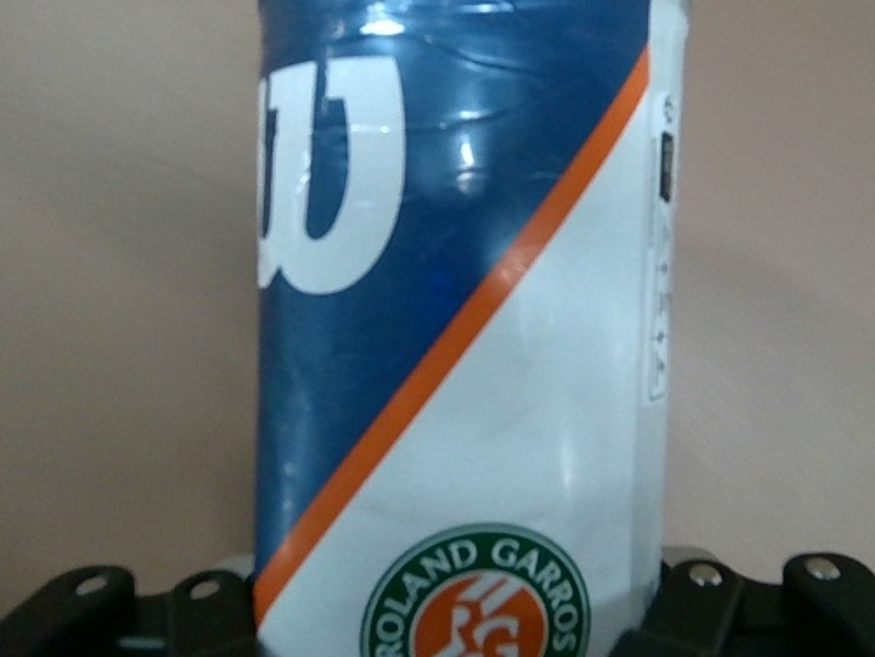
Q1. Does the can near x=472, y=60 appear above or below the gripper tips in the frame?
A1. above

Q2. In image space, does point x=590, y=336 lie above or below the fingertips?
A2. above

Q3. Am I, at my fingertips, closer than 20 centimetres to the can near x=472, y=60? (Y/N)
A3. Y

